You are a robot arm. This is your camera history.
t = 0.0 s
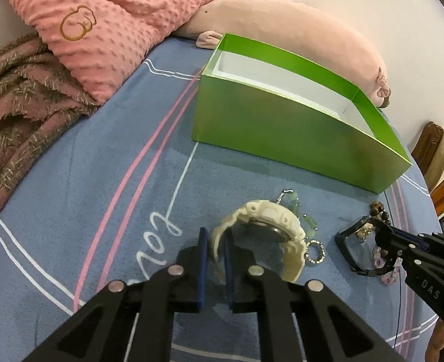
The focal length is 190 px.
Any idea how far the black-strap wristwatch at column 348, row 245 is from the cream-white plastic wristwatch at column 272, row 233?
Roughly 108 millimetres.
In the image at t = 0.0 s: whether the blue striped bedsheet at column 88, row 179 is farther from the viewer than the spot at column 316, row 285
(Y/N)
Y.
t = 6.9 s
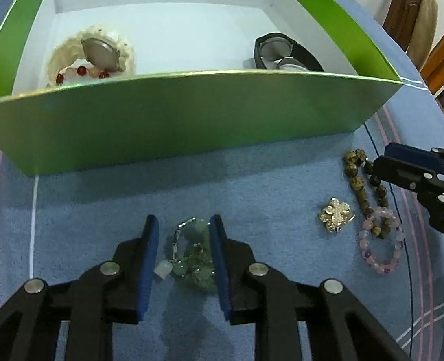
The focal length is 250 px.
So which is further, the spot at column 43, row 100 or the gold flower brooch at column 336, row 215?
The gold flower brooch at column 336, row 215.
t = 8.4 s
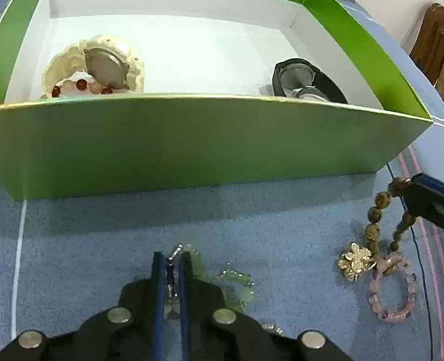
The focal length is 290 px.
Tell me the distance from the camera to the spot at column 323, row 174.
Roughly 200 millimetres.
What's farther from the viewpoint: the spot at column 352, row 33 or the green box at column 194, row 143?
The spot at column 352, row 33.
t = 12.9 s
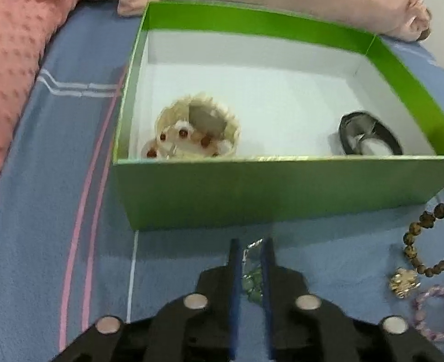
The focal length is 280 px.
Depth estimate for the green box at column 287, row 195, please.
Roughly 168 millimetres.
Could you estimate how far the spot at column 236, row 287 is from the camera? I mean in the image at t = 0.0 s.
Roughly 70 millimetres.
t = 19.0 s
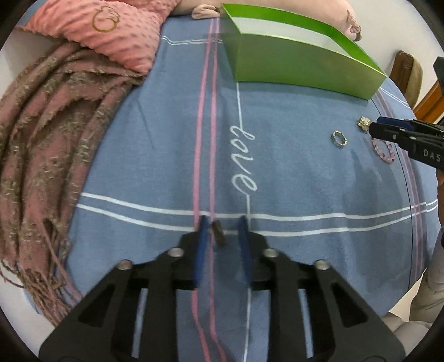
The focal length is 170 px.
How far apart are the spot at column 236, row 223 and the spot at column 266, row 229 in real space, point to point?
Roughly 24 millimetres.
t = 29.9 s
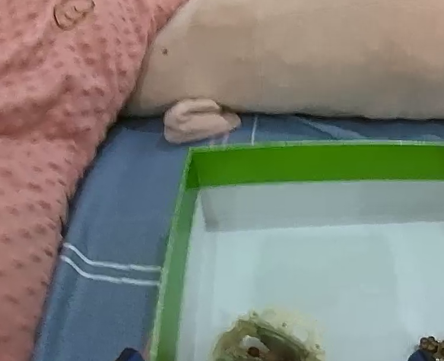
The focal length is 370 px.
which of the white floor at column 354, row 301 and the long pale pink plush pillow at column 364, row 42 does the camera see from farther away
The long pale pink plush pillow.
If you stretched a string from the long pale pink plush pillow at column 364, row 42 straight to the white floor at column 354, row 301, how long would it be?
Roughly 275 millimetres.
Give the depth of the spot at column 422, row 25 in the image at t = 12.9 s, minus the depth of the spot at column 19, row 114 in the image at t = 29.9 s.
73 millimetres.
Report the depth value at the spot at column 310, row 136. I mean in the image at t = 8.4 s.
Roughly 144 millimetres.
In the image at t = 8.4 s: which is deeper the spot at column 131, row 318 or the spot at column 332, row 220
The spot at column 332, row 220.
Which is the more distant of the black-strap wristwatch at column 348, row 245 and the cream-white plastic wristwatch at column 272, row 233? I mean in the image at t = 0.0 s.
The black-strap wristwatch.
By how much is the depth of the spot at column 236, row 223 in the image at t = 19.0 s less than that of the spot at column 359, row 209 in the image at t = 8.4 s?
68 millimetres.
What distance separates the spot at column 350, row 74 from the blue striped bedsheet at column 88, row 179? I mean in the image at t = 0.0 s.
Roughly 599 millimetres.
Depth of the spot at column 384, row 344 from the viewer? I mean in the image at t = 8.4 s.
Roughly 152 millimetres.
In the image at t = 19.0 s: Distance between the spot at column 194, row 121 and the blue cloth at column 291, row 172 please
Roughly 109 millimetres.
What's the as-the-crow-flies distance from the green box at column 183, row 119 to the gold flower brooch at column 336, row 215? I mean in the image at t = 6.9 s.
Roughly 119 millimetres.
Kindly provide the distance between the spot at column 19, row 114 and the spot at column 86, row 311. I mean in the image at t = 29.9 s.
Roughly 194 millimetres.
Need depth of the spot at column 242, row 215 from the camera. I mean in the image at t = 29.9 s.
Roughly 289 millimetres.
